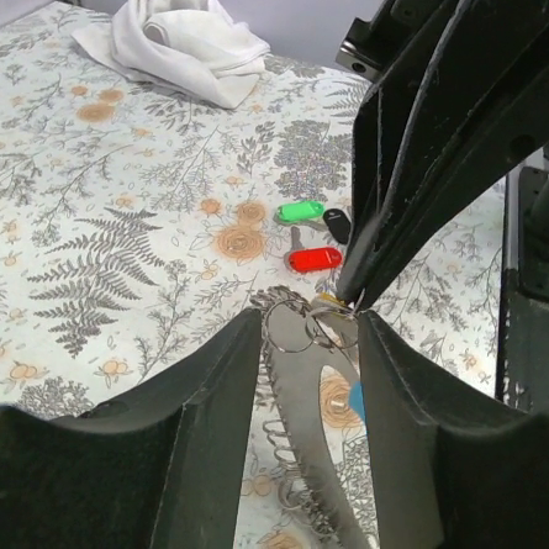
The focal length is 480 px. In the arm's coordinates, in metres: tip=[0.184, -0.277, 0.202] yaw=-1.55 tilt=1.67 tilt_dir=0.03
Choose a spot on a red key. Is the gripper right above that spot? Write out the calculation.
Red key: at (316, 259)
Spot straight below the gripper: (275, 517)
Gap right in the image ≈ 0.023 m
Gap up in the image ≈ 0.205 m
Image right, in the arm's axes = (cos(yaw), sin(yaw)) = (cos(-1.55), sin(-1.55)) = (0.021, -1.000)
Image up, in the arm's axes = (-sin(yaw), cos(yaw)) = (1.000, 0.021)
Move = gap right · image right + gap up · image up = 0.023 · (0.021, -1.000) + 0.205 · (1.000, 0.021) = (0.205, -0.019) m
New position = tip + move = (0.184, -0.277) + (0.205, -0.019) = (0.389, -0.296) m
Length of the move = √(0.205² + (-0.019)²) = 0.206 m
Lined up (within 0.02 m)? 0.206 ≥ 0.02, so no
